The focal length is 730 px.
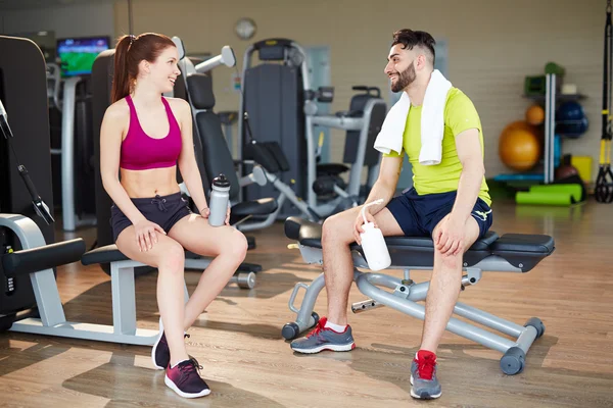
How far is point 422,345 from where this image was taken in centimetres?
224

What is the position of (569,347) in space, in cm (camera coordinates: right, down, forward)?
(95, 52, 264)

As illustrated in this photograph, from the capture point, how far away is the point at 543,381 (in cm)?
228

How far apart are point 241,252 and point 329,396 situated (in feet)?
1.77

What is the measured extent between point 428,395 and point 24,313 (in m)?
1.73

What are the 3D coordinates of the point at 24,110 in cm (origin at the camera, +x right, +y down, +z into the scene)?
(-115, -38, 298)

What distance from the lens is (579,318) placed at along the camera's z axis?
304 cm

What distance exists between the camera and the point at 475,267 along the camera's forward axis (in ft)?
8.02

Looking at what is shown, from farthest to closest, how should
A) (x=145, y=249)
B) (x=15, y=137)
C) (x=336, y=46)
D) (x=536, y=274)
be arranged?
(x=336, y=46), (x=536, y=274), (x=15, y=137), (x=145, y=249)

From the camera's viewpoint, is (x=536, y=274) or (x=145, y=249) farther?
(x=536, y=274)

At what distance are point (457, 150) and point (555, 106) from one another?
270 inches

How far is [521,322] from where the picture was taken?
3000mm

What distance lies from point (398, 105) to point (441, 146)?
9.3 inches

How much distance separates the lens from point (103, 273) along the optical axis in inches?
163

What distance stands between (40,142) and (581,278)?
2753 mm

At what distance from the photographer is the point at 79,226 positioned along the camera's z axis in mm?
6172

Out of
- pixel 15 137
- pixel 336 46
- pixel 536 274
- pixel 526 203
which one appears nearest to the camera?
pixel 15 137

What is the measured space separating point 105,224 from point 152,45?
1.65 m

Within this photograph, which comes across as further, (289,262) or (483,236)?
(289,262)

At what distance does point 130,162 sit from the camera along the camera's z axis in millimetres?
2365

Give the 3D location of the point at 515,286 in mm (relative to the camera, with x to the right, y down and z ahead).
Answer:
(1053, 415, 3686)

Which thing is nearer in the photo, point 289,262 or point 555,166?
point 289,262

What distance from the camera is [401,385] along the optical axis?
2.27 metres
